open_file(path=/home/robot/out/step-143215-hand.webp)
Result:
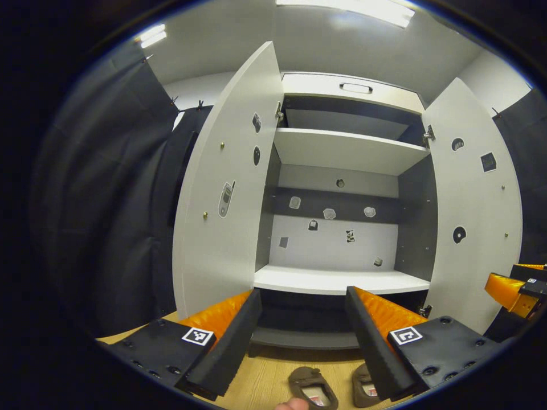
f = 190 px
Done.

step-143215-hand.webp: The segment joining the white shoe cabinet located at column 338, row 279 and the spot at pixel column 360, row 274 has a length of 5 inches.
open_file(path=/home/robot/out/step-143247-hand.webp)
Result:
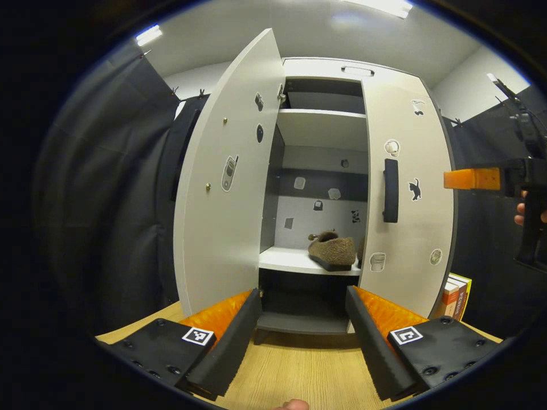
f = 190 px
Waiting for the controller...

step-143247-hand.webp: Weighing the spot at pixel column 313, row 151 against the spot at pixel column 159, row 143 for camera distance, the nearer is the spot at pixel column 313, row 151.
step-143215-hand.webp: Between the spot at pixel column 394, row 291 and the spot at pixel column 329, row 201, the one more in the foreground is the spot at pixel column 394, row 291.
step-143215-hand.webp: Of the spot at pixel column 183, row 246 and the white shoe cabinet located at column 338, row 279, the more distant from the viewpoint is the white shoe cabinet located at column 338, row 279.
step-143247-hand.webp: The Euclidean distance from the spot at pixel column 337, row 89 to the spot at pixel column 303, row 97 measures 5 inches.
